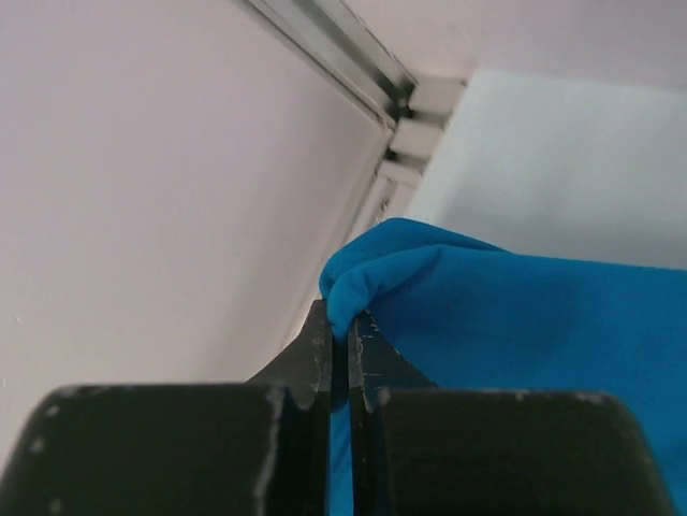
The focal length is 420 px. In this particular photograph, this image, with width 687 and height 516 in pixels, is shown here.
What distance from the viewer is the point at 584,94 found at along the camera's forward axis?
187 mm

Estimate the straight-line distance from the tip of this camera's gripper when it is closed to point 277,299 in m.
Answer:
0.166

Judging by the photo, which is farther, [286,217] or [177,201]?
[286,217]

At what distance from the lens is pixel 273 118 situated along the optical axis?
0.254m

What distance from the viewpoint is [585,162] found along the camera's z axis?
0.180 meters

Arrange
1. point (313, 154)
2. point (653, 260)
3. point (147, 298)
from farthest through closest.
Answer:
point (313, 154)
point (147, 298)
point (653, 260)

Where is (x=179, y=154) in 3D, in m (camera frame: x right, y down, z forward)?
(-0.089, -0.057, 0.225)

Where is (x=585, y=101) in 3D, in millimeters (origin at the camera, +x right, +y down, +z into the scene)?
(108, -71, 186)

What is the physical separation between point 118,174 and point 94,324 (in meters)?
0.083

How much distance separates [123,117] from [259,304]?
0.147 meters

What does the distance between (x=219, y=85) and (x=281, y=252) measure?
0.115 meters

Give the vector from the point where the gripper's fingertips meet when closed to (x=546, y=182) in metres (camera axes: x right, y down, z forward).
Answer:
(0.093, -0.053, 0.039)

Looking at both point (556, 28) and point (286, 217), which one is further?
point (286, 217)

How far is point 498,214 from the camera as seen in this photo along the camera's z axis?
19.9 centimetres

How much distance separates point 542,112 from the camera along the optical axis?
19.6cm

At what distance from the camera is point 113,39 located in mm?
191

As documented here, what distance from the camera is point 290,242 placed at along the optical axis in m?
0.297

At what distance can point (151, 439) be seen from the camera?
0.031 metres

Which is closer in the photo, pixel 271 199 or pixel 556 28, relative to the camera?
pixel 556 28

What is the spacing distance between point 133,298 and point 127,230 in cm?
4.0

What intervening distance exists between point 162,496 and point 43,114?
0.213 meters

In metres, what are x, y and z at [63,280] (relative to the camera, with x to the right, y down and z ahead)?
(-0.142, 0.010, 0.209)

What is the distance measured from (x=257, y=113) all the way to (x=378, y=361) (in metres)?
0.198

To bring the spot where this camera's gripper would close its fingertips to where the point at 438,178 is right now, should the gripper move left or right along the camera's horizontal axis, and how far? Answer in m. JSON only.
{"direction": "right", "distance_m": 0.051}

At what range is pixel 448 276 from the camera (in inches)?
5.91

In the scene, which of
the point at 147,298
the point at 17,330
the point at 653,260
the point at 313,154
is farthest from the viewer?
the point at 313,154

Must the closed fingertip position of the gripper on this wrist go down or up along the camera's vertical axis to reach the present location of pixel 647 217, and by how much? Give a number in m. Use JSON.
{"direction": "up", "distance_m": 0.034}
